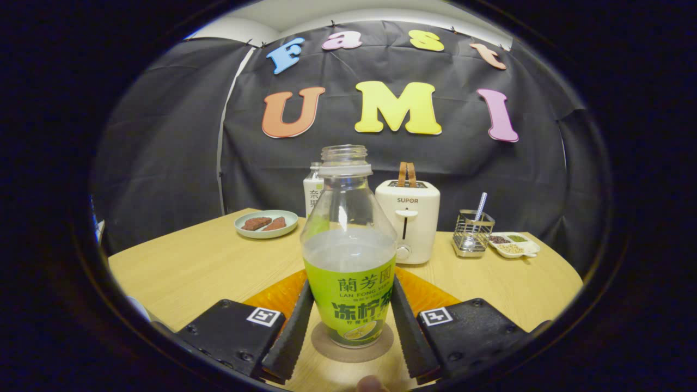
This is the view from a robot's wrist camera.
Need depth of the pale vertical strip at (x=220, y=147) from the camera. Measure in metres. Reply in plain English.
The depth of the pale vertical strip at (x=220, y=147) is 0.726 meters.
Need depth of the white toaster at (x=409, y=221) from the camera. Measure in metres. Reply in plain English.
The depth of the white toaster at (x=409, y=221) is 0.307 meters.
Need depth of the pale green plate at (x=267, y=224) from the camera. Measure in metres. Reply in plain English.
The depth of the pale green plate at (x=267, y=224) is 0.532 meters.
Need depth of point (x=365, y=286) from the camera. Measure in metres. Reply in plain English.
The depth of point (x=365, y=286) is 0.096 meters.
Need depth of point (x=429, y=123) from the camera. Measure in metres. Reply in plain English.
The depth of point (x=429, y=123) is 0.534 meters.
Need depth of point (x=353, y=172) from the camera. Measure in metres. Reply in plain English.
The depth of point (x=353, y=172) is 0.105 meters.
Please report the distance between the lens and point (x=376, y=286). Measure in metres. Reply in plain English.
Judging by eye, point (x=376, y=286) is 0.100 meters from the camera.
